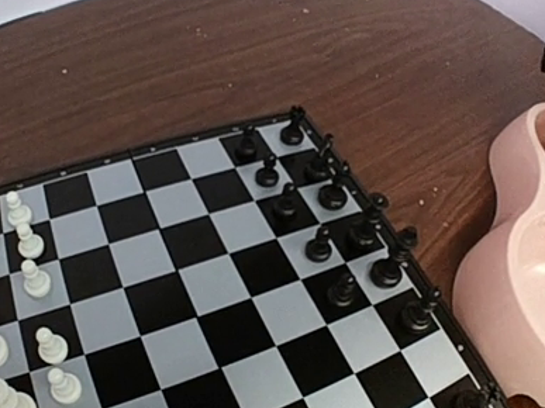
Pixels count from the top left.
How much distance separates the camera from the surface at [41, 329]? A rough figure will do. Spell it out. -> twenty-one centimetres
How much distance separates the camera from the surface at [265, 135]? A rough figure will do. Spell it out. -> thirty-five centimetres
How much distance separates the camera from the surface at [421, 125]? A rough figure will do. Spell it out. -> forty-one centimetres
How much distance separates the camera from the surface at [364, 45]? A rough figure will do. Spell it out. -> forty-nine centimetres
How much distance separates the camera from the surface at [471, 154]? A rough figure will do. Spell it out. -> forty centimetres
